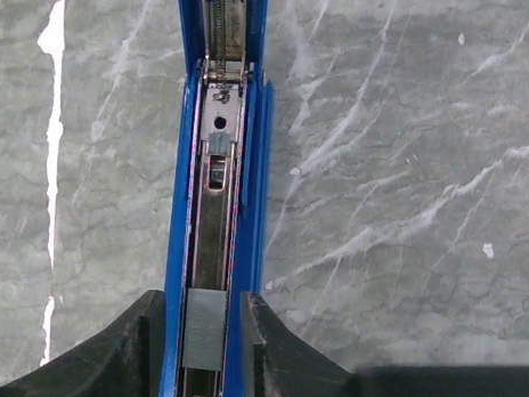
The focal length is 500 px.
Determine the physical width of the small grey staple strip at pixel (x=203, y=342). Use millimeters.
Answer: 12 millimeters
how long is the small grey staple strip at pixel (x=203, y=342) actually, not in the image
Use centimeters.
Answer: 2.5 centimeters
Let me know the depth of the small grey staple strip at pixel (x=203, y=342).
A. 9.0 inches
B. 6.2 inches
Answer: B. 6.2 inches
